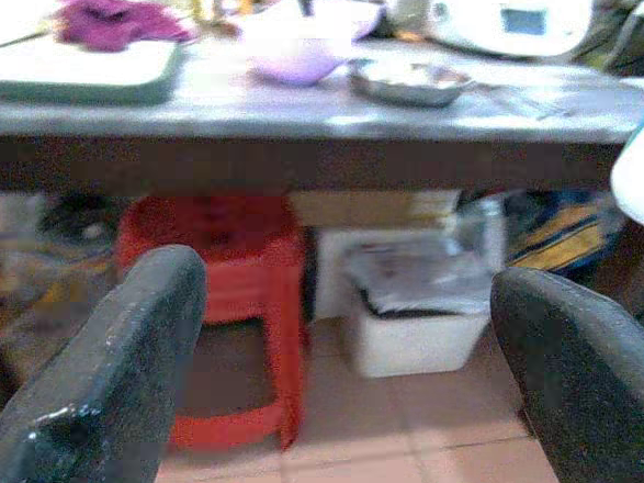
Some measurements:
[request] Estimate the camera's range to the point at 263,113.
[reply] 18.6 inches
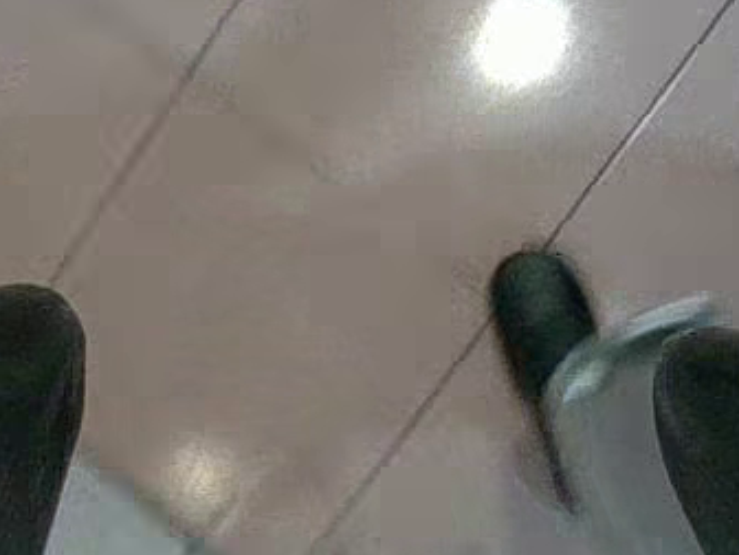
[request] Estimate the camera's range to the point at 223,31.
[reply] 26.3 inches
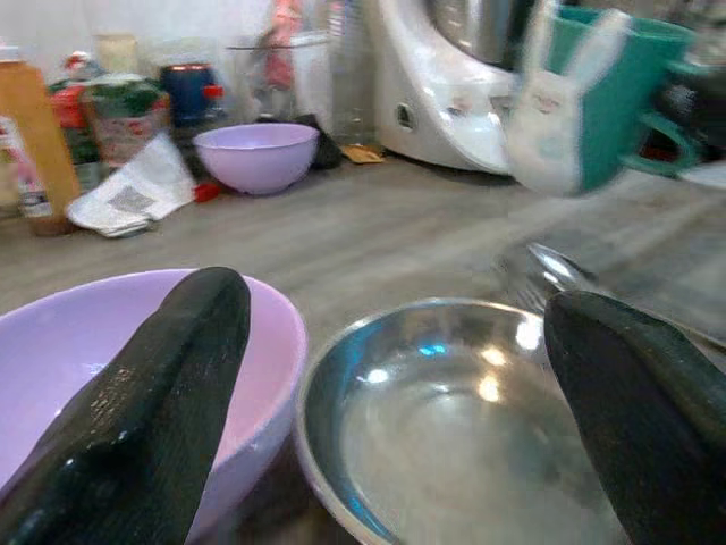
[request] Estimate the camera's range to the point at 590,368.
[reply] 3.3 inches
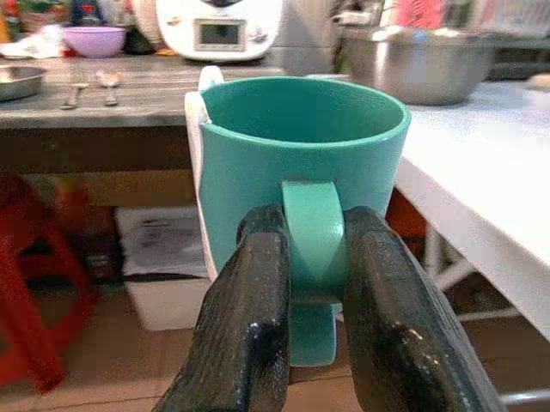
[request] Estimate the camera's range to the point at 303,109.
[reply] 6.4 inches
